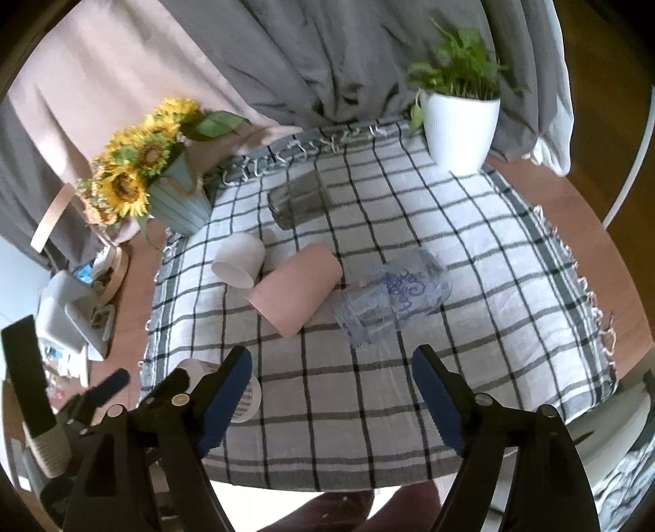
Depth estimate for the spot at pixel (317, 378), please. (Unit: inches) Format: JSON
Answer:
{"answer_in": 10.9}
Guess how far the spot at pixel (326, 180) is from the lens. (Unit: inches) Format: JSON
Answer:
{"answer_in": 17.8}
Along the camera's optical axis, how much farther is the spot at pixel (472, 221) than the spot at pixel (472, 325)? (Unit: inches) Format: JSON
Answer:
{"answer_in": 2.8}
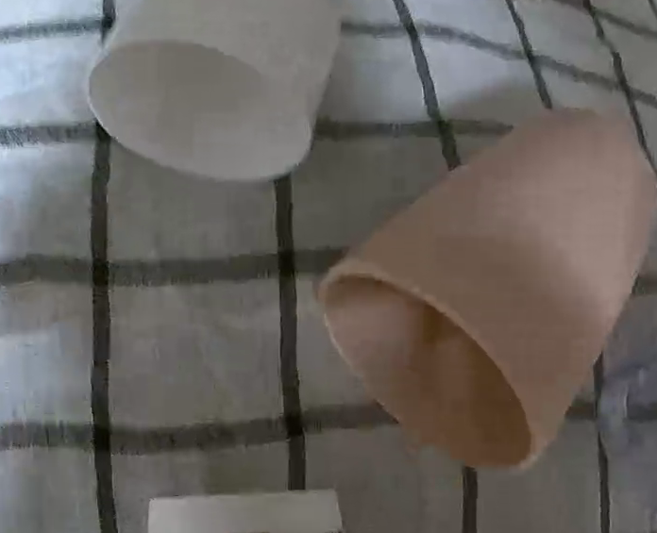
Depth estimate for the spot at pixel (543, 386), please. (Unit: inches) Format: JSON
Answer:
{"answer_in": 5.0}
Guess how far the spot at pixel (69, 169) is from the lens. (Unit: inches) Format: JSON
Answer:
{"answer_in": 7.3}
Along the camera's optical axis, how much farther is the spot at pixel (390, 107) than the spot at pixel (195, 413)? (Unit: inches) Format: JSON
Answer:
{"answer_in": 1.9}
